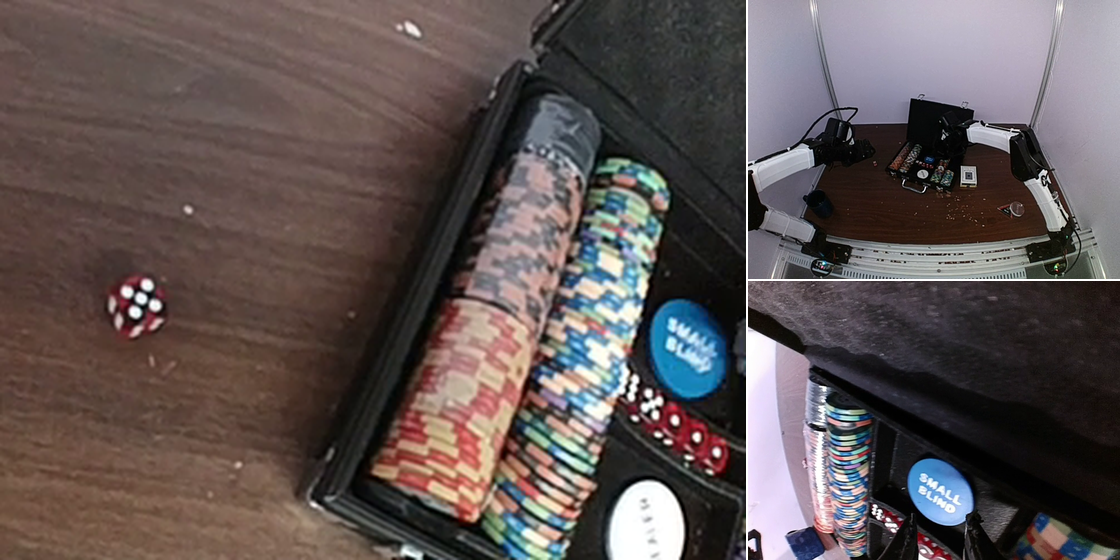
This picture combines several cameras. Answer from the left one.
Prompt: does the spot at (408, 255) sit further than 60 cm away from the lens
Response: Nope

Prompt: I need the depth offset of the spot at (745, 308) relative to the red die at pixel (135, 307), please. No need to be exact. Use a full sentence.
Response: The spot at (745, 308) is farther from the camera than the red die at pixel (135, 307) by 13 cm.

Prompt: What's the camera's distance to the spot at (344, 362)? No need to be exact. Use a full sentence.
Response: From the lens, the spot at (344, 362) is about 27 cm away.

Prompt: I want to know how far the spot at (566, 272) is from the camera. No need to be exact. Use a full sentence.
Response: The camera is separated from the spot at (566, 272) by 29 cm.

Prompt: Could you estimate how far the spot at (408, 532) is from the camera? No need to be exact. Use a full sentence.
Response: The picture puts the spot at (408, 532) at a depth of 23 cm.

Prompt: Tell me the distance between the camera and the spot at (626, 86). No need to be exact. Use a full sentence.
Response: Looking through the camera, the spot at (626, 86) is about 32 cm away.

Prompt: Distance of the spot at (239, 394) from the lens? No need to be exact. Use a full sentence.
Response: The range from the camera to the spot at (239, 394) is 25 cm.

